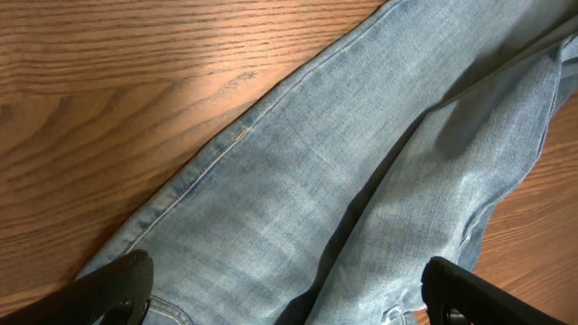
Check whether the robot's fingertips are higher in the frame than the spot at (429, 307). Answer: yes
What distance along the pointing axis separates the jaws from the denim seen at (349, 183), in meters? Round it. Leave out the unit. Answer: 0.15
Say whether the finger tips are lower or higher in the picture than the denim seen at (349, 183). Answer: lower
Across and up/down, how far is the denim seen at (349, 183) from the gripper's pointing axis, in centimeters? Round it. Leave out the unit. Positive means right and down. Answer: 5, 6
